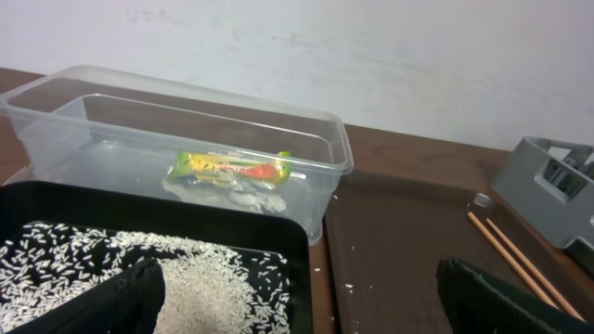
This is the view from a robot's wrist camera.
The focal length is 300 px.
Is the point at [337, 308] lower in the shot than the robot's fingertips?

Yes.

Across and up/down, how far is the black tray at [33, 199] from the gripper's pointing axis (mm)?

Shift 239 mm left and 72 mm down.

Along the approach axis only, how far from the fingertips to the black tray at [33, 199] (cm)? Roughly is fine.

16 cm from the fingertips.

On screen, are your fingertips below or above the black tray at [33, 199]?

In the picture, the fingertips are below the black tray at [33, 199].

